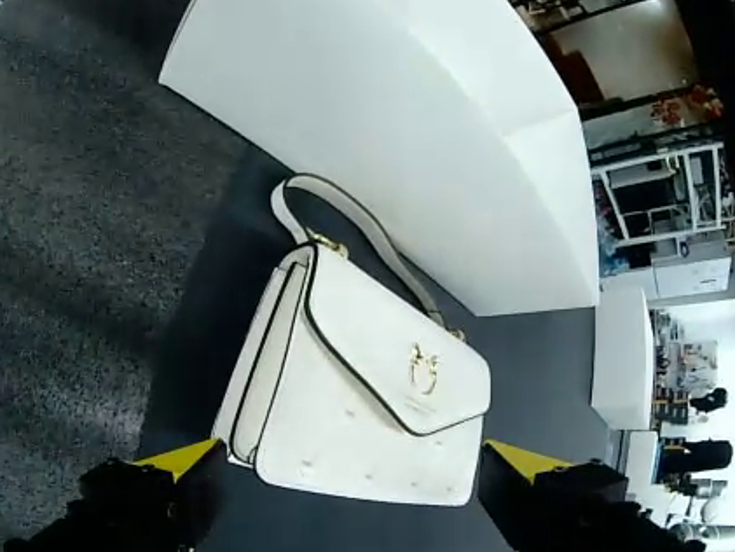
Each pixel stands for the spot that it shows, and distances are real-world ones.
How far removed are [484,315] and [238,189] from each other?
0.921ft

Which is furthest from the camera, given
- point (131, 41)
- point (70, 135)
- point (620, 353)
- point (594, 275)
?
point (620, 353)

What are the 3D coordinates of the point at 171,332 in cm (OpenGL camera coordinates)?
(-11.4, -3.1, -19.2)

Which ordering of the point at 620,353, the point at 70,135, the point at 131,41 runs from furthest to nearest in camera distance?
the point at 620,353 > the point at 131,41 > the point at 70,135

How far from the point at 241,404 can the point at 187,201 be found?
0.132 metres

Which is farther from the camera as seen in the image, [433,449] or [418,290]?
[418,290]

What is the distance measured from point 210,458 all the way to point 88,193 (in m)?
0.176

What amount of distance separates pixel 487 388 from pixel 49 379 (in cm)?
31.6

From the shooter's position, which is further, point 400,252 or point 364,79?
point 400,252

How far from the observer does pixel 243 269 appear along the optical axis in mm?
231

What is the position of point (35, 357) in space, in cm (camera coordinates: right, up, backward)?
(-17.5, -3.6, -13.3)

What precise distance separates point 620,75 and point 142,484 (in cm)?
414.6

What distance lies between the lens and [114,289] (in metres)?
0.172

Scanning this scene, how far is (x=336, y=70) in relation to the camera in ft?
0.580

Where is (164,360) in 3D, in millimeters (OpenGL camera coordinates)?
(-116, -46, -185)

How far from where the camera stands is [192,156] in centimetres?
21.8

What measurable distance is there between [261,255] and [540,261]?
21.2cm

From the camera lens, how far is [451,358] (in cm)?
25.9

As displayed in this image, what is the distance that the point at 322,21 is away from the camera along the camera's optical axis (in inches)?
5.91

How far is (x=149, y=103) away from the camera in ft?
0.651

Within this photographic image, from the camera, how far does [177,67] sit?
18.8 centimetres

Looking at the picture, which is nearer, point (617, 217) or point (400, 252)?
point (400, 252)

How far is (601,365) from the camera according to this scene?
77.6cm
